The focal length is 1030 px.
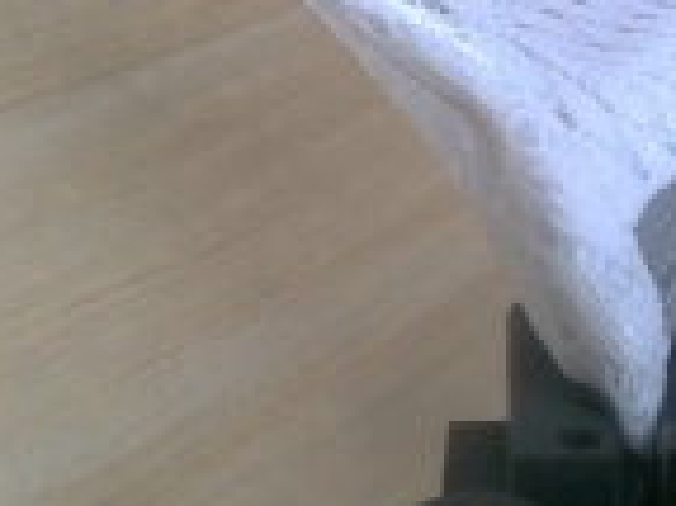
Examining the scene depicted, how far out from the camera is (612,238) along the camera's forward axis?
0.090 meters

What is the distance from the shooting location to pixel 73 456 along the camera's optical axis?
4.68 inches

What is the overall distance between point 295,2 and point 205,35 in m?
0.017

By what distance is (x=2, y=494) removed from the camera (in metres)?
0.114

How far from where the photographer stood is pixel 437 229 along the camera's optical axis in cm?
15.8

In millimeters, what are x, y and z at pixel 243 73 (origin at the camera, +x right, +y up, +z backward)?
(-12, 25, -149)

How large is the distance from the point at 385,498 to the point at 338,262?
33 mm

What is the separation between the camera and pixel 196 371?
13.0cm

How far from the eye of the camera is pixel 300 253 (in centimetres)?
14.4

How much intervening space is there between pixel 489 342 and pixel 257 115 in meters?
0.048

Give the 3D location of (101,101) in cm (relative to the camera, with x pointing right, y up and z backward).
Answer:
(-2.9, 1.9, -13.6)

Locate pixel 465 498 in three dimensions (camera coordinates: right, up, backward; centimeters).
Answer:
(1.0, -1.8, -7.5)

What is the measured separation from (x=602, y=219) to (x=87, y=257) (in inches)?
2.56

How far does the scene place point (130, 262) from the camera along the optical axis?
0.130m

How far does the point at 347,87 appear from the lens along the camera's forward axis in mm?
158

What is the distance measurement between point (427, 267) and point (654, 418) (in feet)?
0.239

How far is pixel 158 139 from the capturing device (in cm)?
13.8
